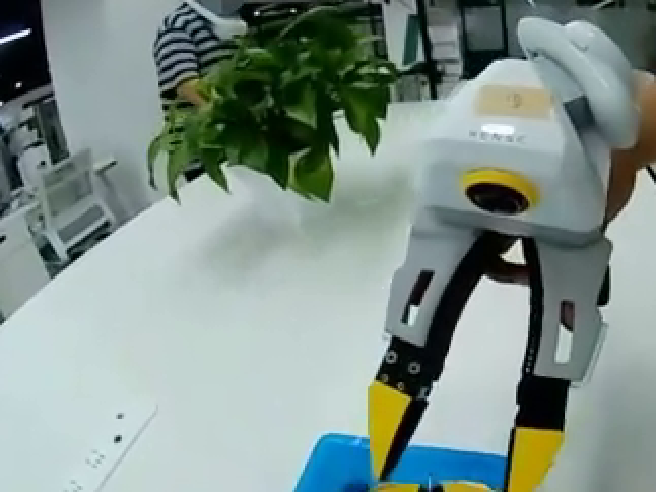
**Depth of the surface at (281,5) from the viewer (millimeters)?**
4673 mm

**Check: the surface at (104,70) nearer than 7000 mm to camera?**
yep

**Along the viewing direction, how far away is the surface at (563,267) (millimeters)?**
161 mm

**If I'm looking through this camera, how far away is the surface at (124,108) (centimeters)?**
274.5 cm

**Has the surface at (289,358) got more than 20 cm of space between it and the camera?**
yep

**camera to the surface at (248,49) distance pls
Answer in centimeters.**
63.7 cm

